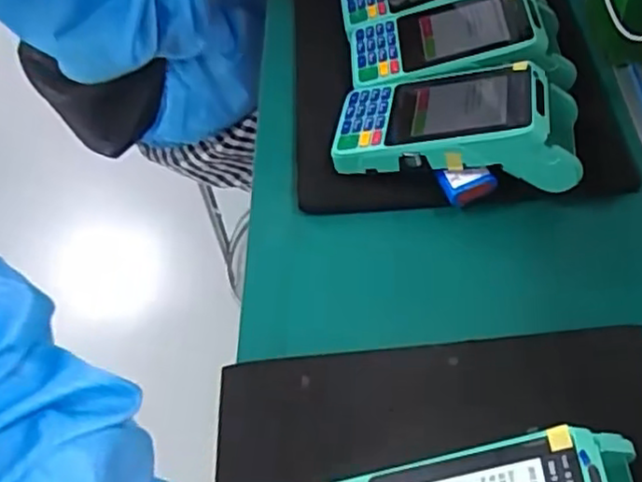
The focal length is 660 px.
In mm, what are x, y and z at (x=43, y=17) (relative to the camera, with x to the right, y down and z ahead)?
(-197, -167, 539)

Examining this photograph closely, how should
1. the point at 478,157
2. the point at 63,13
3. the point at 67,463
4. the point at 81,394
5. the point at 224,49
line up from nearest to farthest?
the point at 67,463 < the point at 81,394 < the point at 478,157 < the point at 63,13 < the point at 224,49

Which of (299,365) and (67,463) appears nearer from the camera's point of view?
(67,463)

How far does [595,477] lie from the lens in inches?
11.14

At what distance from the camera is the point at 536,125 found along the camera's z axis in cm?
39.4

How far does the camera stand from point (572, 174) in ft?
1.365

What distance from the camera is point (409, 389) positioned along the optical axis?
0.385 metres

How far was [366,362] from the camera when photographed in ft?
1.279

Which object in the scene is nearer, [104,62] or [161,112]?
[104,62]

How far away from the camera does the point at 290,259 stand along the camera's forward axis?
476 millimetres

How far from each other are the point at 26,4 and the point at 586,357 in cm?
46.3

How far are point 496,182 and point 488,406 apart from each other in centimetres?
15.1

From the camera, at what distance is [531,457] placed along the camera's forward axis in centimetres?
29.4

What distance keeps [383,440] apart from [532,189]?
0.641 feet

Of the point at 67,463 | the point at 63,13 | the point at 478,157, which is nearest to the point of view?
the point at 67,463

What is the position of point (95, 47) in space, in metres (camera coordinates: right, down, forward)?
(-0.168, -0.152, 0.560)

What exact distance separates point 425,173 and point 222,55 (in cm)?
33.7

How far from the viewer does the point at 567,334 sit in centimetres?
37.6

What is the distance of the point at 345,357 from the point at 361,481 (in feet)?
0.273

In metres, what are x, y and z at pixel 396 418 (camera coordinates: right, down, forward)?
(0.046, 0.102, 0.384)

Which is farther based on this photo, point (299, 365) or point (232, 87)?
point (232, 87)

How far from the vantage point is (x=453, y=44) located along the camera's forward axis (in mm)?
533

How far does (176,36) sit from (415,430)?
396 mm
